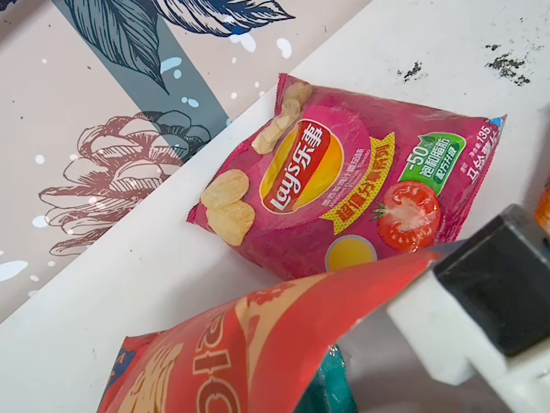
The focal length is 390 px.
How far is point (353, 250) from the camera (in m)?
0.306
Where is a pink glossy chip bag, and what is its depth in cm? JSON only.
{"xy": [365, 183], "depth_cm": 32.2}
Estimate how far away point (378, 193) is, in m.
0.312
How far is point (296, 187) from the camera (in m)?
0.370
